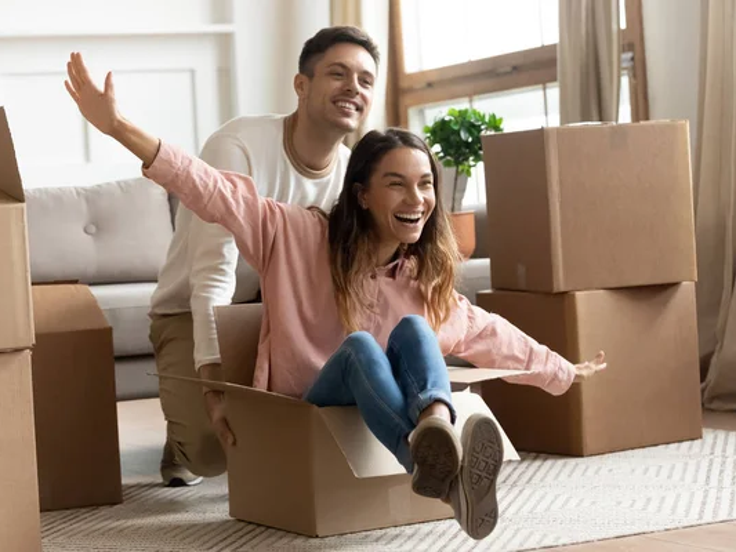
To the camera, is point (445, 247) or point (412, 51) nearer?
point (445, 247)

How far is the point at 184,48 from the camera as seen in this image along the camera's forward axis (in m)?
5.69

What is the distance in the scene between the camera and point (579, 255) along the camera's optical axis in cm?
276

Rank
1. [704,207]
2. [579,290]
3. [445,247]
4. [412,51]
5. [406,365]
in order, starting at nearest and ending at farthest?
[406,365] < [445,247] < [579,290] < [704,207] < [412,51]

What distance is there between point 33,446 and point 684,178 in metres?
1.69

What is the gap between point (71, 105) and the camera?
553cm

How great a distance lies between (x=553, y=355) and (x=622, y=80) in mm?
1958

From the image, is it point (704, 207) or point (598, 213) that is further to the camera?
point (704, 207)

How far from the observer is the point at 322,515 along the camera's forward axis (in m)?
2.04

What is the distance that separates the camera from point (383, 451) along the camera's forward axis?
197 centimetres

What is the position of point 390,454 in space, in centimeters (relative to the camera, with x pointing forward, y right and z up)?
(198, 3, -27)

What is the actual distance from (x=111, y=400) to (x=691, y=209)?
1.33 meters

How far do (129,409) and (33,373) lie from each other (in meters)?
1.72

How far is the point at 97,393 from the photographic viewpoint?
2468mm

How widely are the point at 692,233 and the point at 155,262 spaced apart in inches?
81.4

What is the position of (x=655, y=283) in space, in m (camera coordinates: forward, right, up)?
(2.83, 0.63, -0.02)

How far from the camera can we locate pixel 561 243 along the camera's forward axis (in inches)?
108

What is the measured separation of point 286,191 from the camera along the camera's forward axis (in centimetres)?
255

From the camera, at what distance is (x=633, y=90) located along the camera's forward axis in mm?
3972

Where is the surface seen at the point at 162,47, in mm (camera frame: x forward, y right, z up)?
(5649, -893, 992)

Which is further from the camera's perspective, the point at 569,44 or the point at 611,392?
the point at 569,44

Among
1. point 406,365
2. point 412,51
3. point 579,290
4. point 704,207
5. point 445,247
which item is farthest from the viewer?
point 412,51

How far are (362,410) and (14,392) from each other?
508 mm
